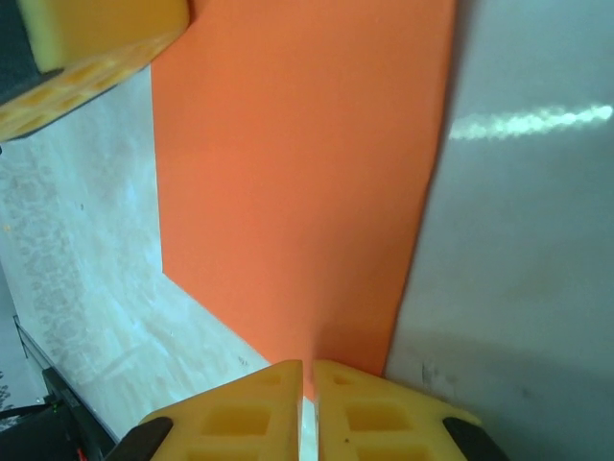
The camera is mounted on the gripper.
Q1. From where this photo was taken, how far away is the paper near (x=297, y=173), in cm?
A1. 8.4 cm

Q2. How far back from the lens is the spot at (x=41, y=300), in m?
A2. 0.355 m

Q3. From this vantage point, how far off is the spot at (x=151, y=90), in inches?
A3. 4.7 in

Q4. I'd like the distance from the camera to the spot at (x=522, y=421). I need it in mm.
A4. 62 mm

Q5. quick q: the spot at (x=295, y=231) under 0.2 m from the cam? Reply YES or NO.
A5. YES

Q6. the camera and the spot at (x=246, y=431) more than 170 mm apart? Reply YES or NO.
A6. NO

